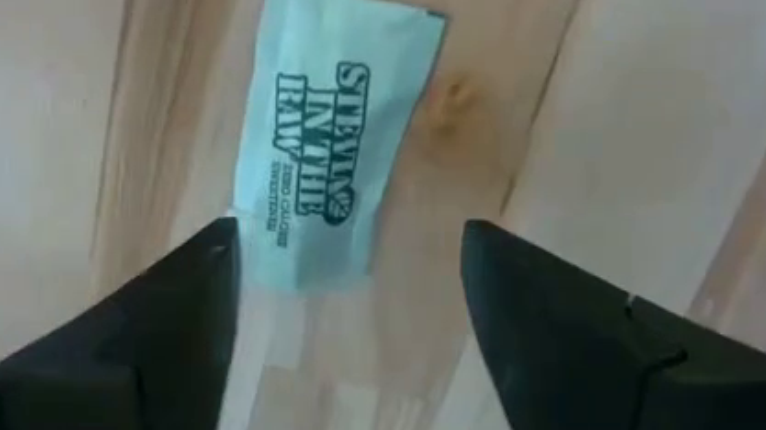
By how much should the gripper move forward to bring its tips level with the crinkly green-and-white packet located at (349, 45)? In millimeters, please. Answer: 18 mm
To get the tool pointing straight at the crinkly green-and-white packet located at (349, 45), which way do I go and by how much? In millimeters, please. Answer: left: 0 mm; up: 34 mm
